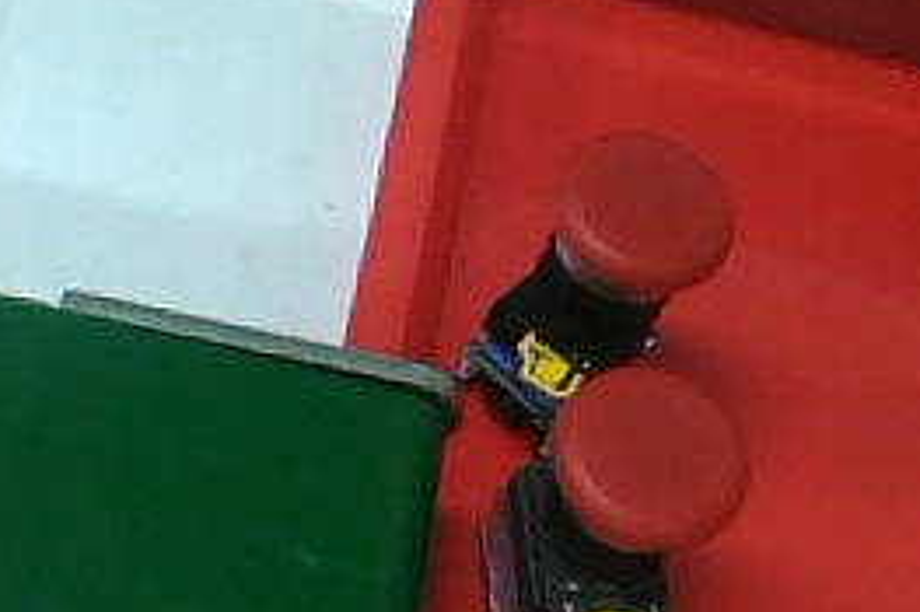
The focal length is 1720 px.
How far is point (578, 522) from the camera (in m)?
0.324
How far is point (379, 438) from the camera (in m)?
0.323
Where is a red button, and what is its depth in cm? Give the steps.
Location: (645, 452)
Edges: (580, 396), (716, 532)
Apparent size = sqrt((716 - 580)^2 + (532 - 396)^2) = 192 px
Actual size ≈ 3.5 cm
Distance = focal length * actual size / apparent size = 1720 * 3.5 / 192 = 31.4 cm
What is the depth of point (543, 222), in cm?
43.5
